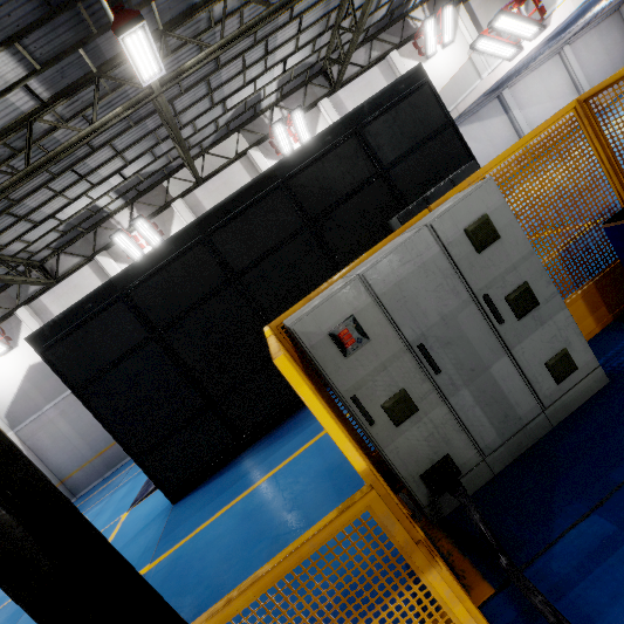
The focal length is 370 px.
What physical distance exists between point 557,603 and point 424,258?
8.03 ft

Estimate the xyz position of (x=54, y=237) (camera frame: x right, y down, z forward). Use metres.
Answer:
(-10.28, -2.93, 15.39)

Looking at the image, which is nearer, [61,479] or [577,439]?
[577,439]

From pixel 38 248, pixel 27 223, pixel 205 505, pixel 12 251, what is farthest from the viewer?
pixel 38 248

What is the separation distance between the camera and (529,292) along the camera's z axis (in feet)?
10.4

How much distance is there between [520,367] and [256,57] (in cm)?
1444

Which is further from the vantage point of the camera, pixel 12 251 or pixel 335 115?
pixel 335 115

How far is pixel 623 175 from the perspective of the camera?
4.05 meters

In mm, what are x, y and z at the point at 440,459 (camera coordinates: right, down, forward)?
(1115, 1279, 3132)

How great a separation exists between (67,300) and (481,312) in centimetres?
1800

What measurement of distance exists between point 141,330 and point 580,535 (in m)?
7.65

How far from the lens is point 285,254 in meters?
8.17

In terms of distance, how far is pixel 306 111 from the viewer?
1782 centimetres

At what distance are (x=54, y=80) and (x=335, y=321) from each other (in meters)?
10.1

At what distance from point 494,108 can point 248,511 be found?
2145 cm

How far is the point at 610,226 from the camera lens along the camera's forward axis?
11.1 ft

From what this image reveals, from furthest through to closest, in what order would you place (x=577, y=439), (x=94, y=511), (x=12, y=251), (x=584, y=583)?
1. (x=12, y=251)
2. (x=94, y=511)
3. (x=577, y=439)
4. (x=584, y=583)

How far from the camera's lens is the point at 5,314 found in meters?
16.2

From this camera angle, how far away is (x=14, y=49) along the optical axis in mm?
7832

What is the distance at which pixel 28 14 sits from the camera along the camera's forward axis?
24.4 ft

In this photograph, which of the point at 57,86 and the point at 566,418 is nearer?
the point at 566,418

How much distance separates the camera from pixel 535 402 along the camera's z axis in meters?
3.26

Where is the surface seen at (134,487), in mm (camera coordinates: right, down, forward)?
(-5640, 5618, 11652)
